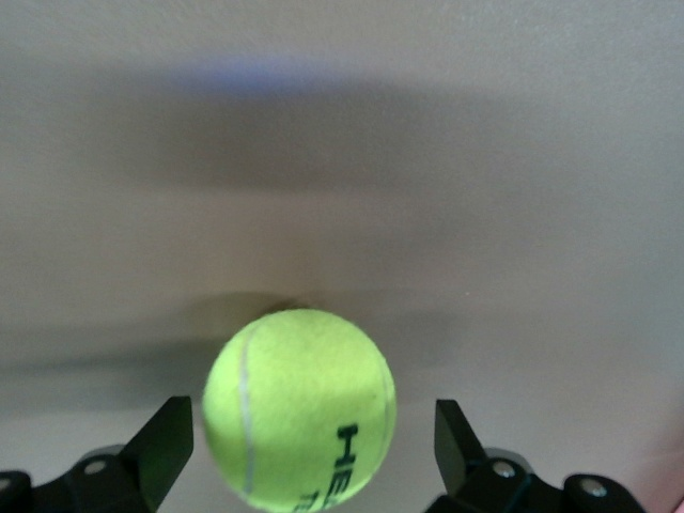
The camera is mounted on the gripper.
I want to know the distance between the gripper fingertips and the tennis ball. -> Approximately 4.4 cm.
